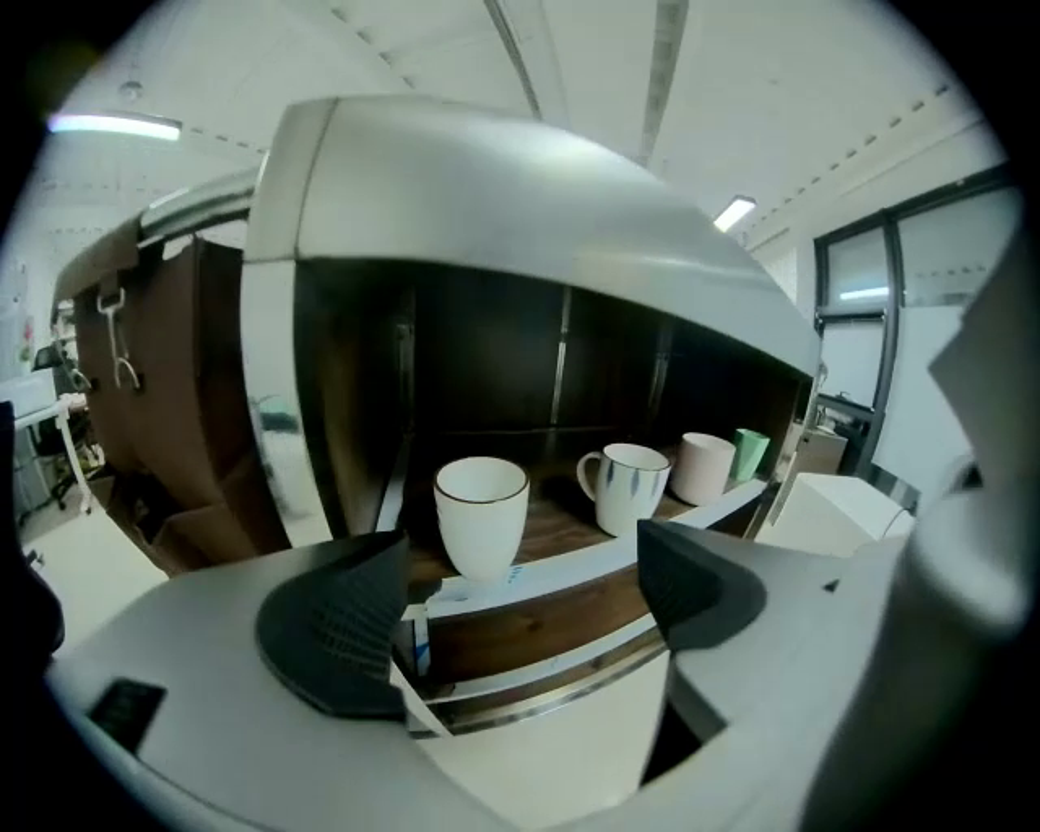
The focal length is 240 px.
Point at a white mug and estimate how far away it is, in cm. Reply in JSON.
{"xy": [483, 515], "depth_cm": 17.4}
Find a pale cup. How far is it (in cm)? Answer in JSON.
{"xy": [704, 468], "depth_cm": 30.3}
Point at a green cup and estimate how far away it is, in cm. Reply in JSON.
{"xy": [749, 452], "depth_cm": 37.5}
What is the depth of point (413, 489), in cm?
31.1
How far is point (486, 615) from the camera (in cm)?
18.0
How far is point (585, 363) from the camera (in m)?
0.629
